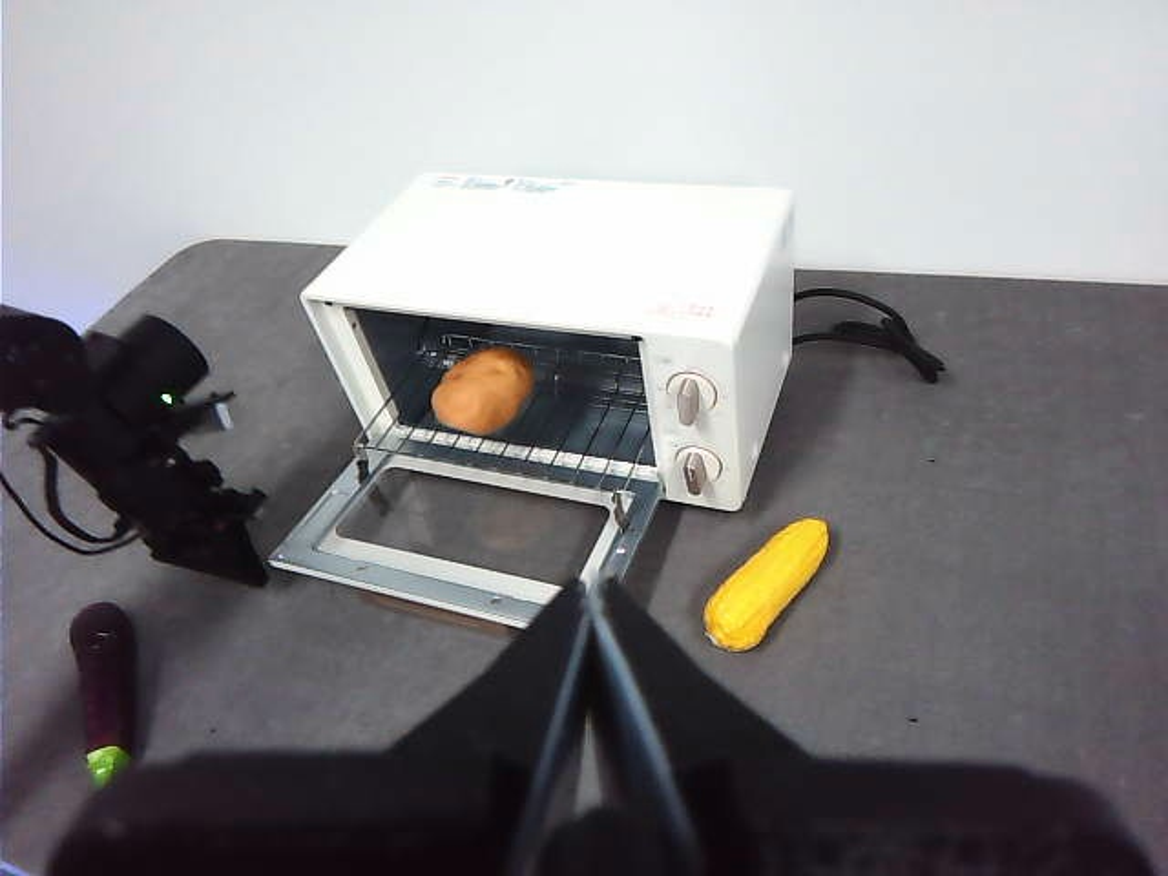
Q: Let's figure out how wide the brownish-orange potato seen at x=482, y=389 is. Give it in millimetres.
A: 85 millimeters
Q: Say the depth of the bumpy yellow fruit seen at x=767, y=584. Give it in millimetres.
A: 600 millimeters
